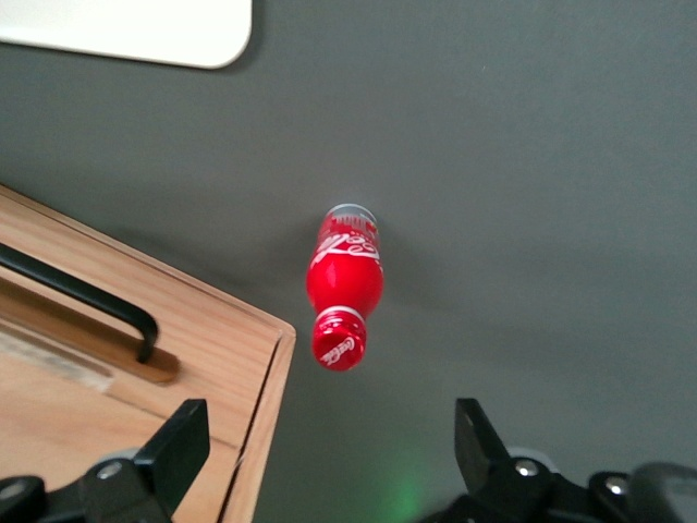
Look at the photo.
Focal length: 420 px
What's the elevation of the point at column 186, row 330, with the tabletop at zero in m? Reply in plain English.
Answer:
Its height is 0.086 m.
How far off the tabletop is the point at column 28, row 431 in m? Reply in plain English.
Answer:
Its height is 0.209 m.
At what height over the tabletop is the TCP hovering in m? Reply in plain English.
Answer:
The tips are 0.244 m up.
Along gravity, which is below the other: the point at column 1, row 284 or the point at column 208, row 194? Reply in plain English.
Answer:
It's the point at column 208, row 194.
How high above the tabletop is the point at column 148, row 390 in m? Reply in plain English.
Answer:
Its height is 0.157 m.
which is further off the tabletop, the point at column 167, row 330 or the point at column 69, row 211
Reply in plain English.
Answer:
It's the point at column 167, row 330.
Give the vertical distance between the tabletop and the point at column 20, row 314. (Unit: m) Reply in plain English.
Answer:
It's 0.141 m up.
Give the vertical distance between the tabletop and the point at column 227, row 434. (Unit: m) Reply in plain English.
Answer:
It's 0.165 m up.
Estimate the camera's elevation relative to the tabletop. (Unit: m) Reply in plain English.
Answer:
The camera is at 0.366 m.
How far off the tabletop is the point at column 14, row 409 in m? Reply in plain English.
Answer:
Its height is 0.200 m.
